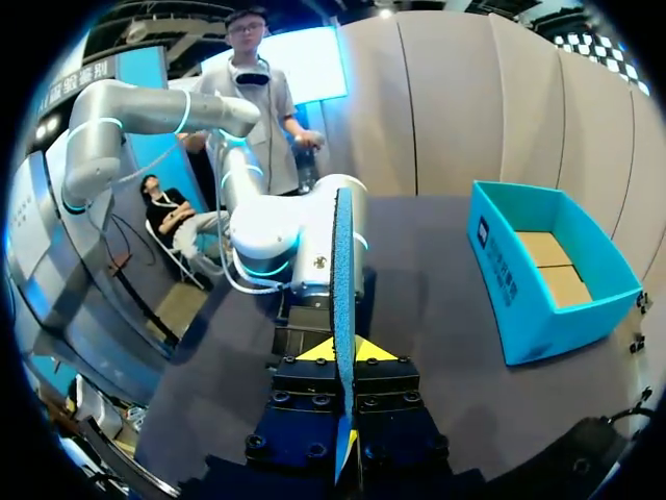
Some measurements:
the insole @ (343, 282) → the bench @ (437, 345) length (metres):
0.283
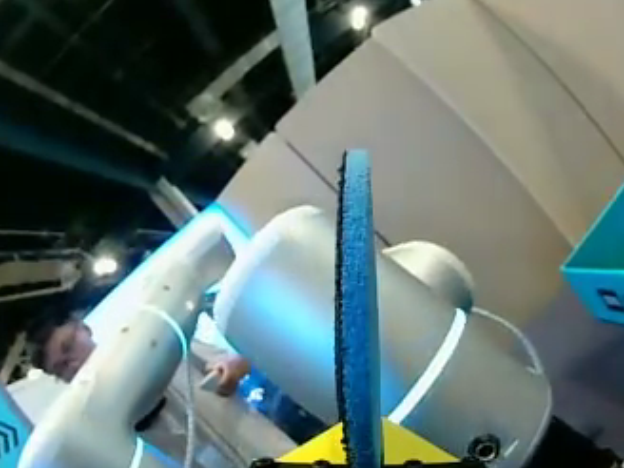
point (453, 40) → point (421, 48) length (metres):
0.215
